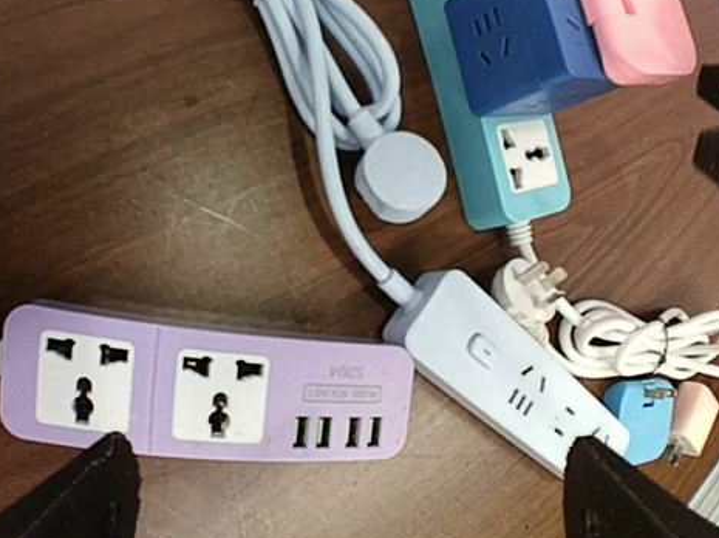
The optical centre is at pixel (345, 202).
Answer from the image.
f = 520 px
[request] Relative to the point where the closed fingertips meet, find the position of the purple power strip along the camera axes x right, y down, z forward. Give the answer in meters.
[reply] [-0.057, 0.014, 0.078]
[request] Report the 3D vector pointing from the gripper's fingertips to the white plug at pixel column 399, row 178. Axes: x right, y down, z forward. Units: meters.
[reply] [0.021, -0.063, 0.117]
